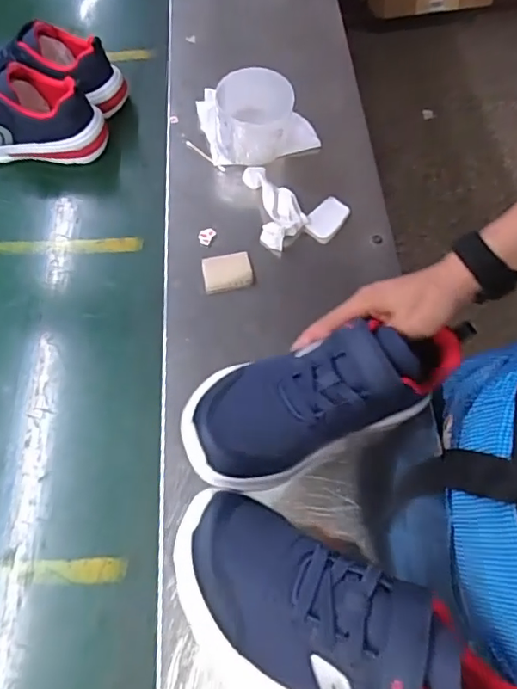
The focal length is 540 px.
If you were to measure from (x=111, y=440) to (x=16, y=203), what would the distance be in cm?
34.5

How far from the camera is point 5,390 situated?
22.79 inches

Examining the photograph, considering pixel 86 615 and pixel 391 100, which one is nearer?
pixel 86 615

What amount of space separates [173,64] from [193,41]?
0.07 meters

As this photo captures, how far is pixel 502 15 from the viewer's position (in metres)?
1.66

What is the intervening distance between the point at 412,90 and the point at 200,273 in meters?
1.33

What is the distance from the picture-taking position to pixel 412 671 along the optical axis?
35.6 centimetres

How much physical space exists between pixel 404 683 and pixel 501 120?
1649 mm

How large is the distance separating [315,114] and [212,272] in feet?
0.87

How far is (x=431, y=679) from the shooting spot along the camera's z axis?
1.173 ft

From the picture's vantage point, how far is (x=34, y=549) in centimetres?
52.7

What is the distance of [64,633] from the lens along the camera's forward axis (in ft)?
1.67

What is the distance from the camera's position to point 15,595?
513 mm

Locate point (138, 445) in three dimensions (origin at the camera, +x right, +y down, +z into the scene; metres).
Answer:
(-0.125, 0.099, 0.569)

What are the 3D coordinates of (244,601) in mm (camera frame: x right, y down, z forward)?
(-11, 156, 367)

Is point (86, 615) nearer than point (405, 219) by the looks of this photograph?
Yes

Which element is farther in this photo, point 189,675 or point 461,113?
point 461,113

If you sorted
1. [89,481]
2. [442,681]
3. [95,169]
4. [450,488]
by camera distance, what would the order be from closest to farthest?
[442,681], [450,488], [89,481], [95,169]

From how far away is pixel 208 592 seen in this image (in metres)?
0.37

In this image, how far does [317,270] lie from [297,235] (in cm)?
4.9

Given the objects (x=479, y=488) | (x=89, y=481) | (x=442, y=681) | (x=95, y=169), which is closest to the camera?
(x=442, y=681)

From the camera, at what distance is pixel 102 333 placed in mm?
608

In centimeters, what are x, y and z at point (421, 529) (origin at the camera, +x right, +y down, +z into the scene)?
(15.1, 16.9, 56.3)
